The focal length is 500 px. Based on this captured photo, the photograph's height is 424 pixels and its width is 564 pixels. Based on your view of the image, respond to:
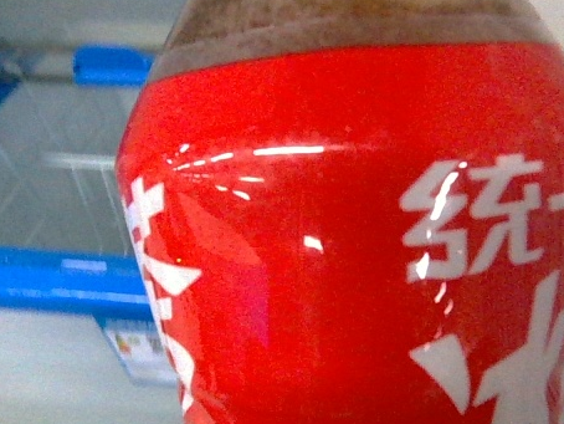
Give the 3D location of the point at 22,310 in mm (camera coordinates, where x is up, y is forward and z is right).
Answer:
(-76, 387, -198)

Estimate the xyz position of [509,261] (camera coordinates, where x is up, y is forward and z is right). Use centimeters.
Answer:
(-0.6, 5.8, 2.8)

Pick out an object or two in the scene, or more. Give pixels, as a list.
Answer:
- drink (352, 292)

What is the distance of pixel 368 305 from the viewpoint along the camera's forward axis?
0.058m

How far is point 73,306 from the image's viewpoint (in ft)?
1.221

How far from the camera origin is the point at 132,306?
362mm

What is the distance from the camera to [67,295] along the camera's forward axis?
372mm

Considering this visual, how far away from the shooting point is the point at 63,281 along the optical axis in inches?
14.96

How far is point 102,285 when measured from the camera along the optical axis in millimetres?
374

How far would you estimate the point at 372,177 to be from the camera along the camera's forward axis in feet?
0.180

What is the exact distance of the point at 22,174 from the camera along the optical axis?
2.217 ft
